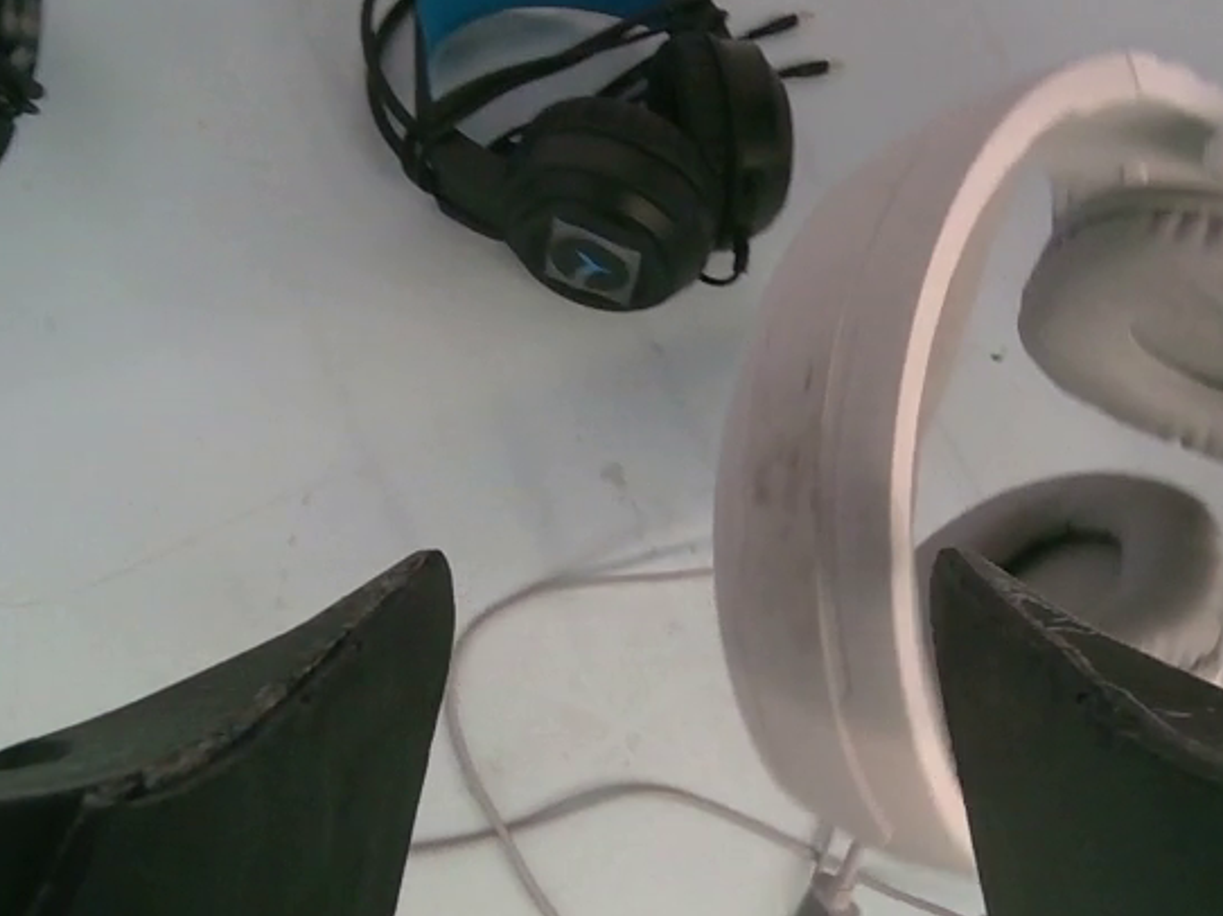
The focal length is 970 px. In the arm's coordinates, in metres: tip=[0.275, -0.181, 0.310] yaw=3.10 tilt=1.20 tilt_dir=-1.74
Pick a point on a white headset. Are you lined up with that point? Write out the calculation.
White headset: pixel (826, 499)
Going straight down, the gripper lands at: (499, 688)
Offset right in the picture ≈ 0.025 m
Offset up in the picture ≈ 0.015 m
Picture right, in the arm's axes = (cos(yaw), sin(yaw)) = (cos(3.10), sin(3.10)) = (-0.999, 0.042)
Picture up, in the arm's axes = (-sin(yaw), cos(yaw)) = (-0.042, -0.999)
Move = offset right · picture right + offset up · picture up = 0.025 · (-0.999, 0.042) + 0.015 · (-0.042, -0.999) = (-0.026, -0.014) m
Goal = tip + move = (0.275, -0.181) + (-0.026, -0.014) = (0.249, -0.195) m
Distance to move = √((-0.026)² + (-0.014)²) = 0.030 m
Lined up (within 0.02 m)? 0.030 ≥ 0.02, so no
